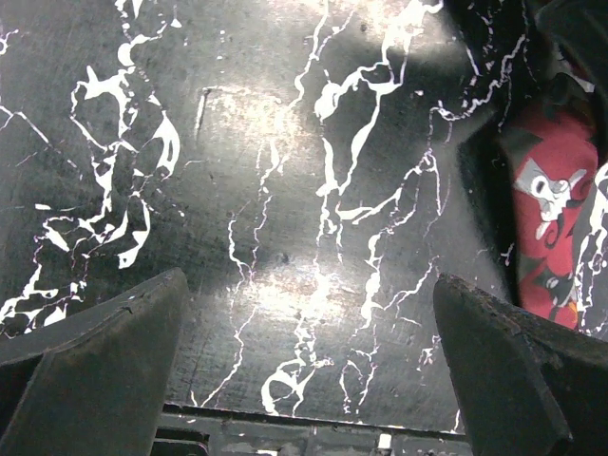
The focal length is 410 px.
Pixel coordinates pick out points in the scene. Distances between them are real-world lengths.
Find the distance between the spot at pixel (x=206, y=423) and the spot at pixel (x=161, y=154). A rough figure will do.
Close to 0.15 m.
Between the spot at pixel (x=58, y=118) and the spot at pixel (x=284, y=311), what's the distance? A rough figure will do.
Around 0.15 m, point to point.
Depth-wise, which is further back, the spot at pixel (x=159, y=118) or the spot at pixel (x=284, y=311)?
The more distant is the spot at pixel (x=284, y=311).
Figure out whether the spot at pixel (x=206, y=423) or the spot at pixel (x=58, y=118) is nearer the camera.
The spot at pixel (x=58, y=118), by the look of it.
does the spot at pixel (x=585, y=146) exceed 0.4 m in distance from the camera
no
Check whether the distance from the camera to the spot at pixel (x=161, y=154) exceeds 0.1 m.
yes
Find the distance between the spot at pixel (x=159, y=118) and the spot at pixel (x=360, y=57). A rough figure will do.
Close to 0.11 m.
